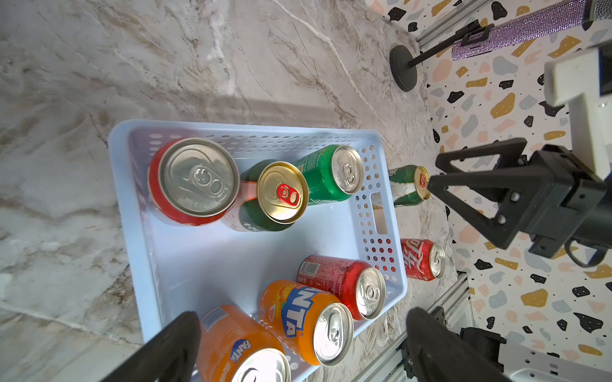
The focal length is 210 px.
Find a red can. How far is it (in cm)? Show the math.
Location: (347, 277)
Edge pixels: (309, 256), (383, 306)
Size in the image = √((383 − 309)² + (306 − 256)²) = 89 px
True size ≈ 11.3 cm
Distance = focal length × true size / size in the image = 210 × 11.3 / 89 = 26.7 cm
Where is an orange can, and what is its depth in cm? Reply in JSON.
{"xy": [304, 314], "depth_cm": 20.9}
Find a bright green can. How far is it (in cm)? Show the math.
Location: (332, 170)
Edge pixels: (322, 148), (342, 200)
Size in the image = √((342 − 322)² + (200 − 148)²) = 56 px
True size ≈ 6.0 cm
Distance = focal length × true size / size in the image = 210 × 6.0 / 56 = 22.5 cm
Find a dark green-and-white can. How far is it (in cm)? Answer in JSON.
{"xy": [409, 178], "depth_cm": 33.9}
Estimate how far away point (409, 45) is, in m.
0.63
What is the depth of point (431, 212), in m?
0.60
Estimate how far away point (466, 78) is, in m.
0.64
